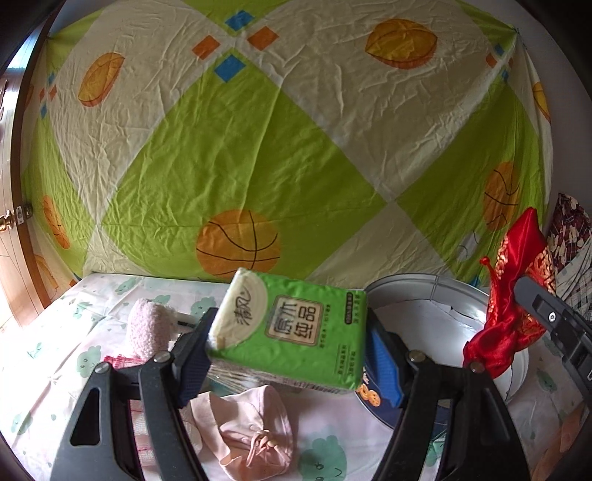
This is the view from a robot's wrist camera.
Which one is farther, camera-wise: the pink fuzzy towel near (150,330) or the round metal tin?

The round metal tin

